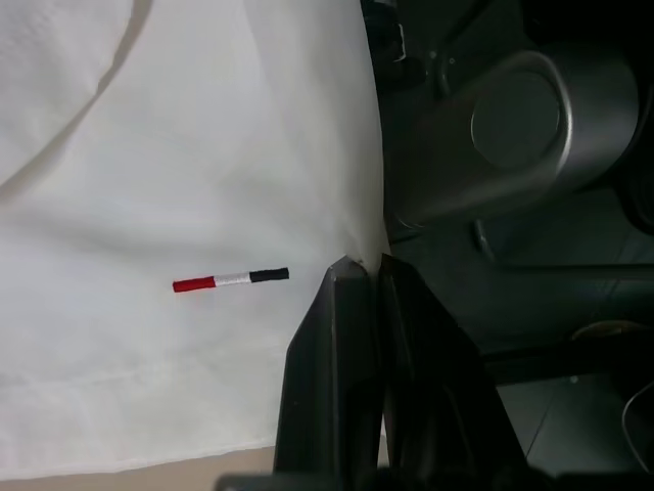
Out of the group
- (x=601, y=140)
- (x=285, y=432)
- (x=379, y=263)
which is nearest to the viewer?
(x=285, y=432)

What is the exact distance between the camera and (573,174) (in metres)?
0.23

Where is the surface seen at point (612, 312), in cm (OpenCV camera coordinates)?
(57.2, 13.3, 79.8)

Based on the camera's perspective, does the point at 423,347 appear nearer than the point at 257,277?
Yes

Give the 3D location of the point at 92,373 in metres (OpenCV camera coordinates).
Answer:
(-0.080, 0.044, 0.137)

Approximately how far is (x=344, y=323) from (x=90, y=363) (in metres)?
0.11

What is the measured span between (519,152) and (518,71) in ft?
0.16

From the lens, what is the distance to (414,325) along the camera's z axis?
0.226ft

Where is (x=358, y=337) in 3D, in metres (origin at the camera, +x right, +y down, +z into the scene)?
(0.006, 0.016, 0.069)

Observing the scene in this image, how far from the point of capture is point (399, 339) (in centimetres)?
6.8

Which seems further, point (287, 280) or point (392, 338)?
point (287, 280)

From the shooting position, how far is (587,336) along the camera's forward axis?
800 mm

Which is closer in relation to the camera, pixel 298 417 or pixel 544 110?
pixel 298 417

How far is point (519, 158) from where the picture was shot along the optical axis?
0.806ft

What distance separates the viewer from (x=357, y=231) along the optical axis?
8.7cm

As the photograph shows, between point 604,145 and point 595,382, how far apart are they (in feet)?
2.50

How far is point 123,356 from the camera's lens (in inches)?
5.22

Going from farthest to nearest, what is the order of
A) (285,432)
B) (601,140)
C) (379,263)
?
(601,140) > (379,263) > (285,432)

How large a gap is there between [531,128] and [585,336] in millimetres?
734

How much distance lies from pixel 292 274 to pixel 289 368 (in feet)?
0.15

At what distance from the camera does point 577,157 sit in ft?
0.74

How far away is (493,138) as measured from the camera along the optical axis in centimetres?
25.8
